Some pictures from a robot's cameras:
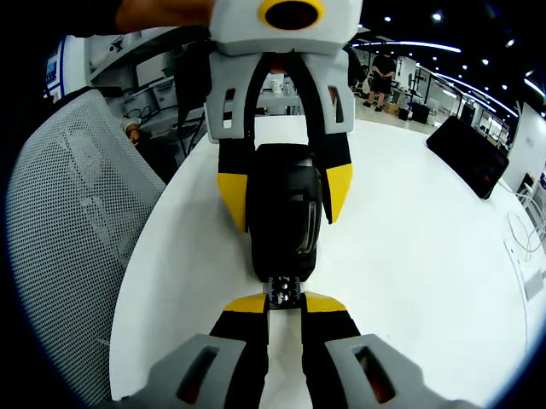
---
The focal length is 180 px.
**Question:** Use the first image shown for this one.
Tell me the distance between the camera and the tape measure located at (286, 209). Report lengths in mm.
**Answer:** approximately 95 mm

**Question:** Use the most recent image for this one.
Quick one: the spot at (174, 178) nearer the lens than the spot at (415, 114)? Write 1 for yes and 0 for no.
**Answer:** 1

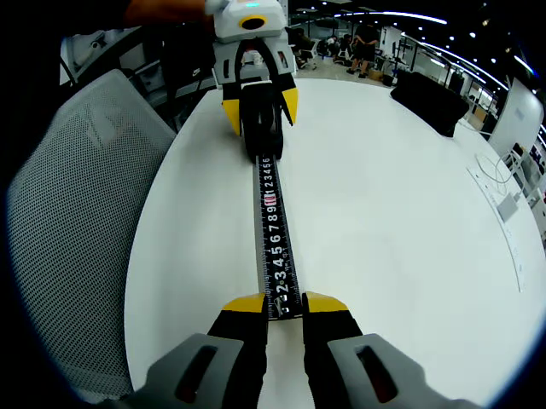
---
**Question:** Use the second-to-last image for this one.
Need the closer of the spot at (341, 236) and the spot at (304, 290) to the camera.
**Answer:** the spot at (304, 290)

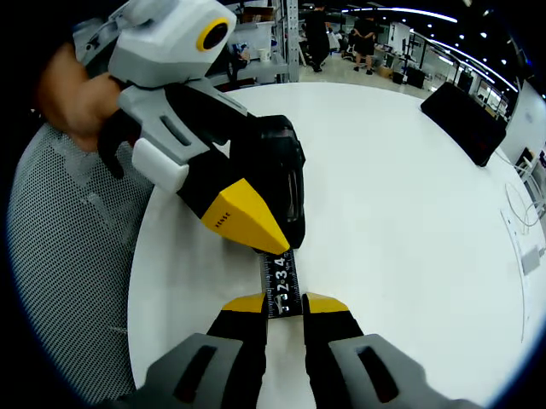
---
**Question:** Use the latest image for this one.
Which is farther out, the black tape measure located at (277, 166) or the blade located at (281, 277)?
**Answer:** the blade

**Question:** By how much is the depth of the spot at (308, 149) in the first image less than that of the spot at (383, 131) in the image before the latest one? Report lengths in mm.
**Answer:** 153 mm

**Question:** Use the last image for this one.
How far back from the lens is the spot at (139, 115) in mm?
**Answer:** approximately 63 mm

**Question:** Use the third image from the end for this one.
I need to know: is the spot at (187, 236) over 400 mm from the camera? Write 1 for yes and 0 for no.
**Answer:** 0

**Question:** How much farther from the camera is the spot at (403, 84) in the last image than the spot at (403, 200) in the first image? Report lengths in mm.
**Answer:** 2449 mm

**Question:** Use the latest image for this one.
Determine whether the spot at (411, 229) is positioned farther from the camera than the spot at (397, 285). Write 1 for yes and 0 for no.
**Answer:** 1

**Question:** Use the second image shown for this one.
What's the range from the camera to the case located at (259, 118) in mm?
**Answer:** approximately 173 mm

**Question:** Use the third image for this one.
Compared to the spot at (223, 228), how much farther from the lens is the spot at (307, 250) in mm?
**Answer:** approximately 53 mm

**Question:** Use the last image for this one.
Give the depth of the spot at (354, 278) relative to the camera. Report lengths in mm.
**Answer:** approximately 130 mm

